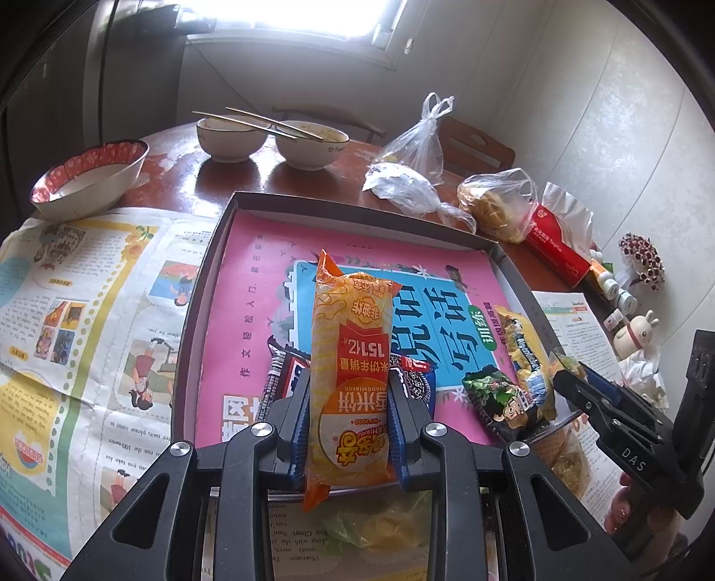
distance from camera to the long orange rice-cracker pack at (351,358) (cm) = 9.1
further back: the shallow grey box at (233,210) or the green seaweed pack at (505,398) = shallow grey box
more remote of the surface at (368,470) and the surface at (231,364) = surface at (231,364)
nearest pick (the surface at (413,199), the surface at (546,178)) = surface at (413,199)
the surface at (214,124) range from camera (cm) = 31.2
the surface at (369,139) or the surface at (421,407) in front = surface at (421,407)
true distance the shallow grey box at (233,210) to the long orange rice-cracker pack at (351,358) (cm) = 18.8
